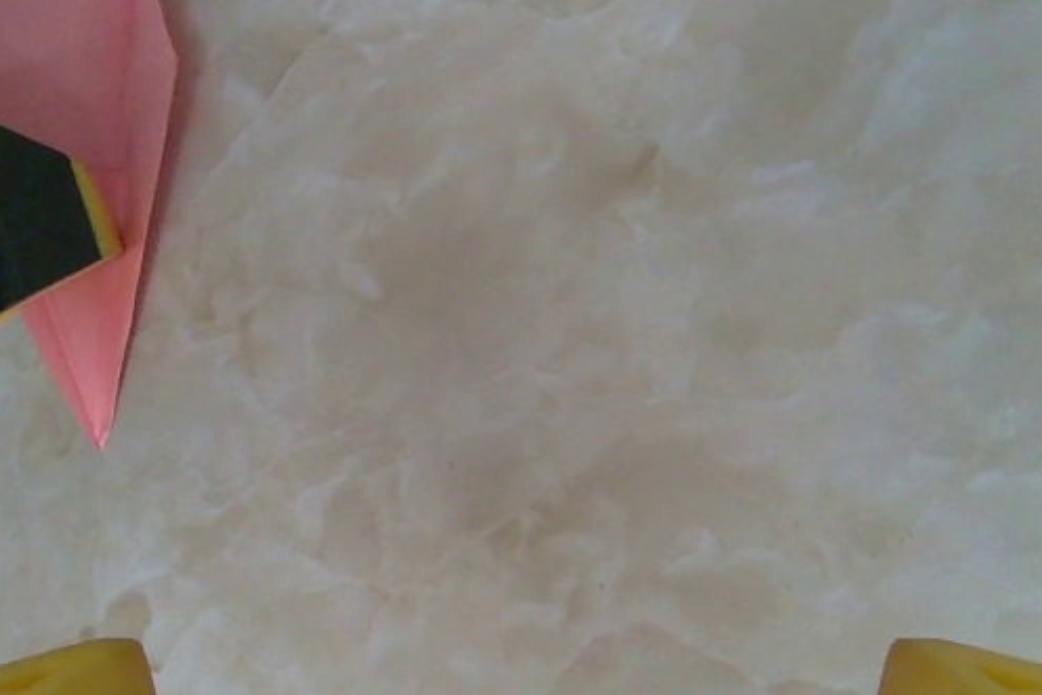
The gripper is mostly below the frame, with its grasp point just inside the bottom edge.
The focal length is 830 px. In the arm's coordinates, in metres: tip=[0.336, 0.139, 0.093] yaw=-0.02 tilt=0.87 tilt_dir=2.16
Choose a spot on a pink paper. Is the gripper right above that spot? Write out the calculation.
Pink paper: at (47, 5)
Going straight down, the gripper lands at: (753, 629)
Error right in the picture ≈ -0.234 m
Error up in the picture ≈ 0.212 m
Picture right, in the arm's axes = (cos(yaw), sin(yaw)) = (cos(-0.02), sin(-0.02)) = (1.000, -0.020)
Picture up, in the arm's axes = (-sin(yaw), cos(yaw)) = (0.020, 1.000)
Move = error right · picture right + error up · picture up = -0.234 · (1.000, -0.020) + 0.212 · (0.020, 1.000) = (-0.230, 0.217) m
New position = tip + move = (0.336, 0.139) + (-0.230, 0.217) = (0.106, 0.356) m
Length of the move = √((-0.230)² + 0.217²) = 0.316 m
Lined up (within 0.02 m)? 0.316 ≥ 0.02, so no
